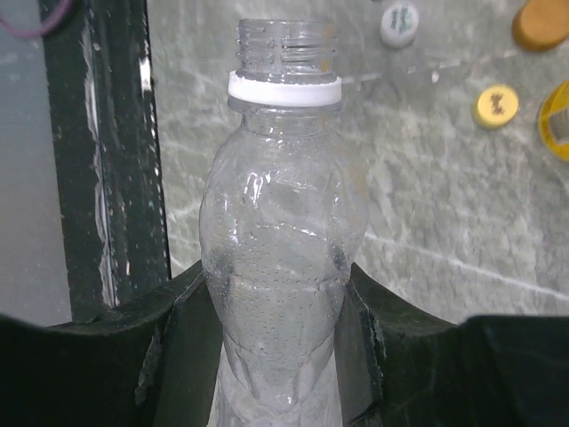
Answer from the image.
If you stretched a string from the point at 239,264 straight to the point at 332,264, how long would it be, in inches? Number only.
1.0
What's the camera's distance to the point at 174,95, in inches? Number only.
13.1
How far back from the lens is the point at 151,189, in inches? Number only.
13.4
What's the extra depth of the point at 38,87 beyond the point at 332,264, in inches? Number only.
10.5
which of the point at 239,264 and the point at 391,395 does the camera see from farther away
point at 239,264
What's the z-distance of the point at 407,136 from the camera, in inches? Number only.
11.4
